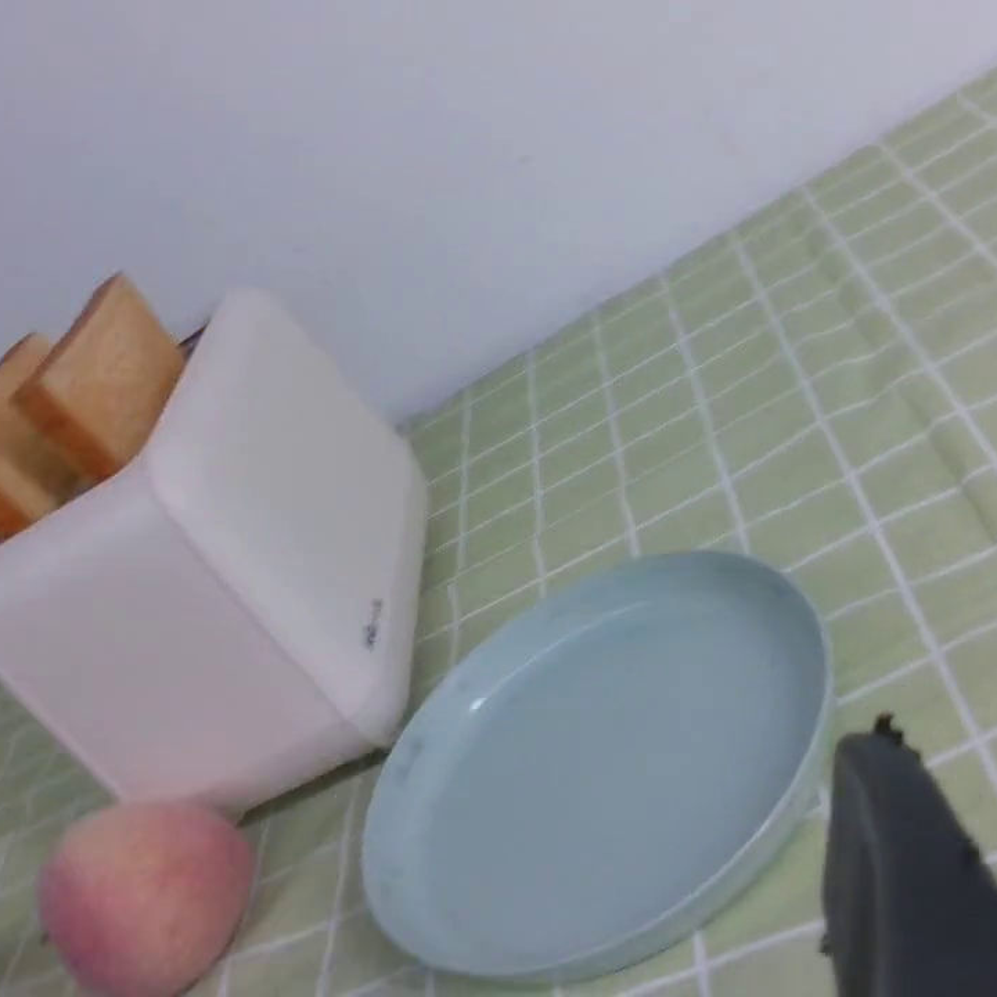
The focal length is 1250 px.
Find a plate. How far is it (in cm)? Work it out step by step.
Pixel: (597, 784)
Edges: (399, 945), (808, 603)
Size in pixels = √((808 − 399)² + (945 − 603)²) = 533 px
Real size ≈ 17.9 cm
Distance from the camera = focal length × real size ÷ size in pixels = 1250 × 17.9 ÷ 533 = 42.0 cm
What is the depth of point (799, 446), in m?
0.530
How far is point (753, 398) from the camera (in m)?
0.584
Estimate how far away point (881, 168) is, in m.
0.697
